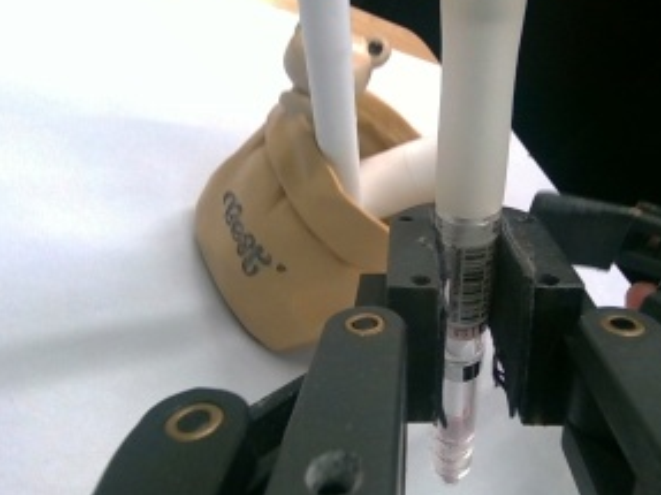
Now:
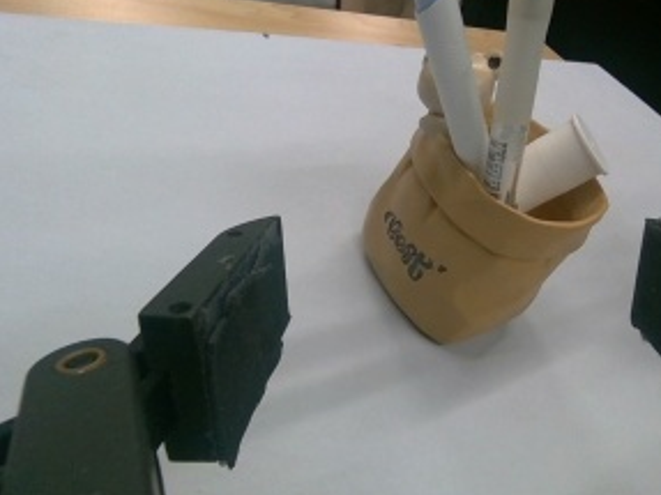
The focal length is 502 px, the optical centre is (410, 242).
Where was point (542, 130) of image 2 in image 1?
[414, 134]
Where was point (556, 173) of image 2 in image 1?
[420, 183]
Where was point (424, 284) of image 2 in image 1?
[259, 282]
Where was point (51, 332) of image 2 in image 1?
out of view
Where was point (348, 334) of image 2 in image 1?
[158, 329]
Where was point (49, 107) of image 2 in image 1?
out of view
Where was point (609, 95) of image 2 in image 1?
hidden
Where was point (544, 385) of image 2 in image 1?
hidden
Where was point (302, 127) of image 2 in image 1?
[141, 71]
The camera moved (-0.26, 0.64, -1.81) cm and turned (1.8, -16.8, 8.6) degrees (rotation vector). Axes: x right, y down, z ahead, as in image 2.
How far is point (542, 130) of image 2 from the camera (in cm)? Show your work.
Same point in image 1: (414, 134)
Lens distortion: small
Corrected for the turn = (414, 134) rotated by (-1.8, 16.8, -8.6) degrees = (549, 136)
Disparity in x = 549 − 542 = 7 px, too small to triangulate
Depth ≈ 21.6 cm
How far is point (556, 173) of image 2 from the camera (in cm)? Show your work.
Same point in image 1: (420, 183)
Lens distortion: small
Corrected for the turn = (420, 183) rotated by (-1.8, 16.8, -8.6) degrees = (563, 184)
Disparity in y = 184 − 173 = 11 px
Pixels from centre = 184 − 242 = -58 px
Depth = (focal length × move down − pixels from centre × move ahead) ÷ disparity = (502 × 0.64 − (-58) × (-1.81)) ÷ 11 = (321.28 − 104.98) ÷ 11 = 216.3 ÷ 11 = 19.7 cm
